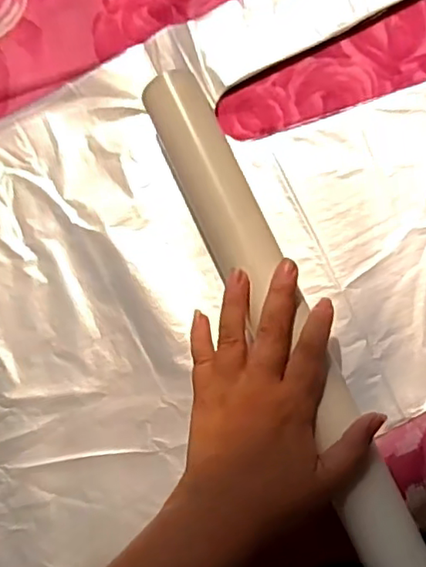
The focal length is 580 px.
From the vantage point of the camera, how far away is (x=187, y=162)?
388 mm

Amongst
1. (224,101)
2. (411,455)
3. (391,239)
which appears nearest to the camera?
(411,455)

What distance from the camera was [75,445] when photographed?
389 mm

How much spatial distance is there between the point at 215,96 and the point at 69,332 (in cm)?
18.8

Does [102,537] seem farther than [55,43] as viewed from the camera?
No

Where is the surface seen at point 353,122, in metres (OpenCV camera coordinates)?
(0.095, -0.105, 0.397)

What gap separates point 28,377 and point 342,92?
0.930ft

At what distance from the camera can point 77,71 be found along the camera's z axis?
1.475 ft

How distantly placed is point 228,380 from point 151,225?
0.442 feet

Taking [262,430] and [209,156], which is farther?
[209,156]

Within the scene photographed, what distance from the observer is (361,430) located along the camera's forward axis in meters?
0.303

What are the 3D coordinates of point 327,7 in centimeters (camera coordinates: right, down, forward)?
(8.1, -18.4, 41.9)

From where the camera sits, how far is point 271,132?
414 millimetres

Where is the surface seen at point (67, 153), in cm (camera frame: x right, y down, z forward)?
(-9.4, -8.4, 43.5)

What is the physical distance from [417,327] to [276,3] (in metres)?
0.243

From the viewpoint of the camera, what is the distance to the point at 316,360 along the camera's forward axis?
324 millimetres

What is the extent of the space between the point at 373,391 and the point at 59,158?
265 mm

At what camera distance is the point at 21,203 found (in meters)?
0.435

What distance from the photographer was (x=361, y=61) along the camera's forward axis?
0.409 meters

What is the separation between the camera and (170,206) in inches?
16.22

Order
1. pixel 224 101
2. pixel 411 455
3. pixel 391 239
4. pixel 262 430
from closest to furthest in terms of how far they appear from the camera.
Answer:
pixel 262 430, pixel 411 455, pixel 391 239, pixel 224 101

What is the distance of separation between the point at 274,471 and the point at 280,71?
0.901ft

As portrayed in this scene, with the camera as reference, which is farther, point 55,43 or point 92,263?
point 55,43
